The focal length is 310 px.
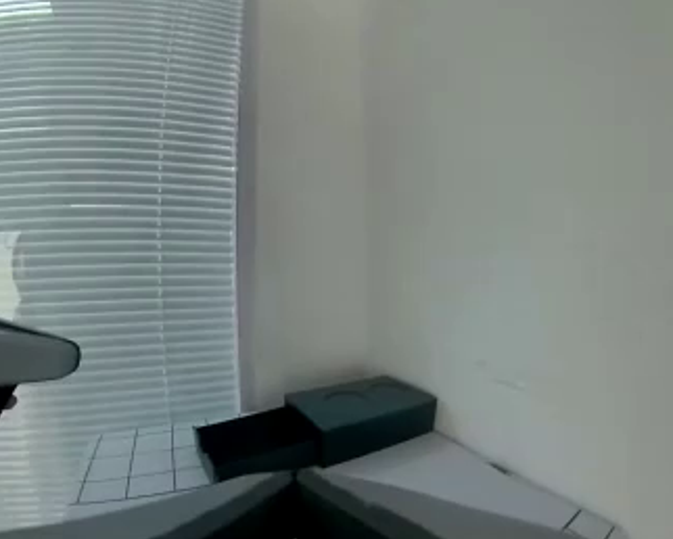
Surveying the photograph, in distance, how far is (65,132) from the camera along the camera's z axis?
46.4 centimetres

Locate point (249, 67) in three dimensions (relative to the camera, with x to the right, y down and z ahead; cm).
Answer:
(-17.3, -43.6, 61.8)

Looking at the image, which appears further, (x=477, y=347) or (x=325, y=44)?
(x=325, y=44)

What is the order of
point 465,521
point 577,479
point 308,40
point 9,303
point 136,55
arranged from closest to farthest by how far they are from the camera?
point 465,521 → point 577,479 → point 9,303 → point 136,55 → point 308,40

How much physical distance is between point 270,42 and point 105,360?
0.754m

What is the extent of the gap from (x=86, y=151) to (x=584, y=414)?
89.2 cm

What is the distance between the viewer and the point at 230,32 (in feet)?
2.040

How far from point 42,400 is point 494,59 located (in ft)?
3.211

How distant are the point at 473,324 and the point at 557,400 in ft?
0.552

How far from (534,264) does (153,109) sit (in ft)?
2.334

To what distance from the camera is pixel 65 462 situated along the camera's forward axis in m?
0.418

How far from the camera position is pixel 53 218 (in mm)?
453

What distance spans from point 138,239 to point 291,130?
1.256ft

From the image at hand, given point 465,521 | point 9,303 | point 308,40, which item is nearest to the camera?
point 465,521

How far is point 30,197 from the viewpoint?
0.430m

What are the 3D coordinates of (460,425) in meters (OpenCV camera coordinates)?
(0.215, 0.254, 0.477)

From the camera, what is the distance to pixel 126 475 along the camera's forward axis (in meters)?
0.329

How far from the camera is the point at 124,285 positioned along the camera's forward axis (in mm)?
517

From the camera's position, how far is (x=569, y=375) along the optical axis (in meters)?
0.344

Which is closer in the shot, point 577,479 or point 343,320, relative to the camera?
point 577,479

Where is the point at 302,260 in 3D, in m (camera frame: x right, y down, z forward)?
(-0.072, -0.021, 0.662)

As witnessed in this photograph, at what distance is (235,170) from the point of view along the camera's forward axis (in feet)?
1.999

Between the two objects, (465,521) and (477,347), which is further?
(477,347)
